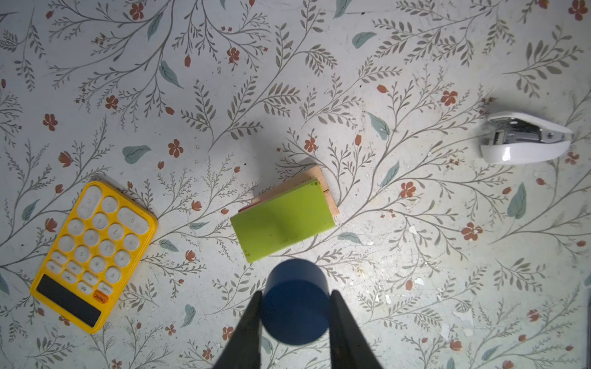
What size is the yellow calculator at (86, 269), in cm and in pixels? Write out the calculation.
Physical span ≈ 14.3 cm
Edges: (61, 314), (127, 197)
Apparent span = √((127 − 61)² + (314 − 197)²) = 134 px
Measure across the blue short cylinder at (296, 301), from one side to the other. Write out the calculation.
Physical span ≈ 2.8 cm
Edges: (262, 299), (329, 304)
Apparent span = √((329 − 262)² + (304 − 299)²) = 67 px
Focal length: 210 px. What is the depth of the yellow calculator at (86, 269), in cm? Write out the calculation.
Depth = focal length × physical span / apparent span = 210 × 14.3 / 134 = 22.4 cm
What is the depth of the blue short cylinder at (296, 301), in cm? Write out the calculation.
Depth = focal length × physical span / apparent span = 210 × 2.8 / 67 = 8.8 cm
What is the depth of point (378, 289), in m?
0.220
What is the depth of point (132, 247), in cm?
22.0
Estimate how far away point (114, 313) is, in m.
0.242
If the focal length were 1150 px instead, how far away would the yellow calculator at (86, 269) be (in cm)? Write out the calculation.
Depth = focal length × physical span / apparent span = 1150 × 14.3 / 134 = 122.7 cm
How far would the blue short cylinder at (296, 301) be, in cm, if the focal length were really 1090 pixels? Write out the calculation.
Depth = focal length × physical span / apparent span = 1090 × 2.8 / 67 = 45.6 cm
